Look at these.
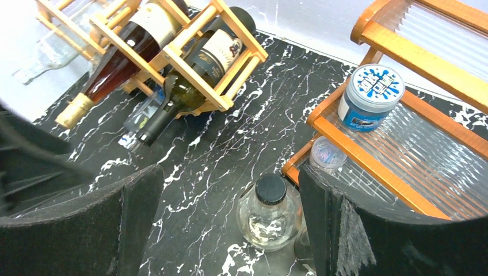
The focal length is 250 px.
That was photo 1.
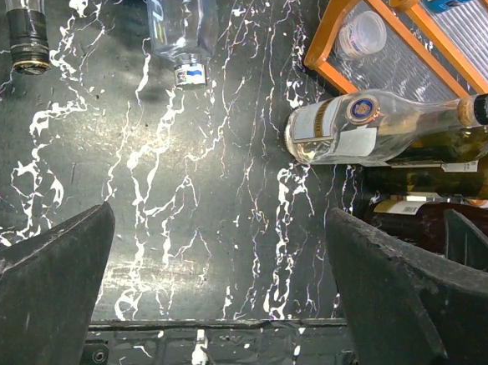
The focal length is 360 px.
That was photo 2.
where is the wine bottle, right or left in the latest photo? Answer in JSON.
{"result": "right"}
